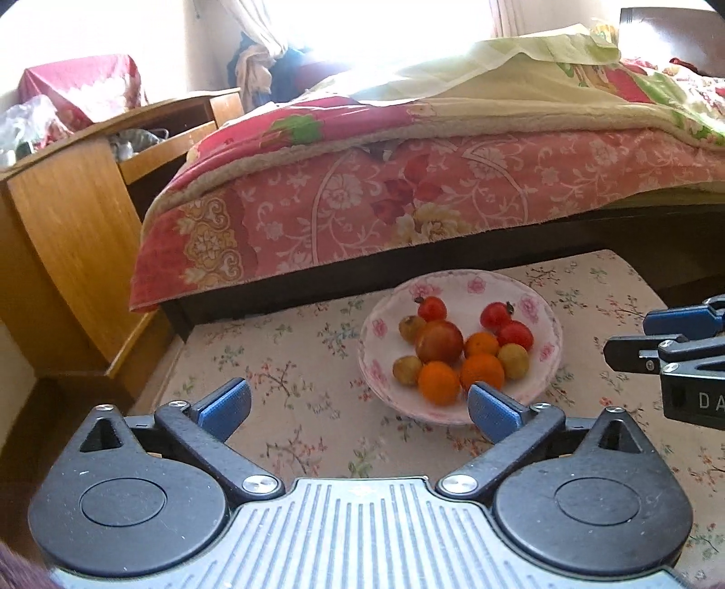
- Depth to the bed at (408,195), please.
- around 34.9 centimetres
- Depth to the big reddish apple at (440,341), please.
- around 27.1 centimetres
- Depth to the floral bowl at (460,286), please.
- around 34.5 centimetres
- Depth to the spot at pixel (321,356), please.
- around 34.1 centimetres
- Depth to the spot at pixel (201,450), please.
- around 7.0 centimetres
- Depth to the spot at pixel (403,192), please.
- around 34.8 centimetres
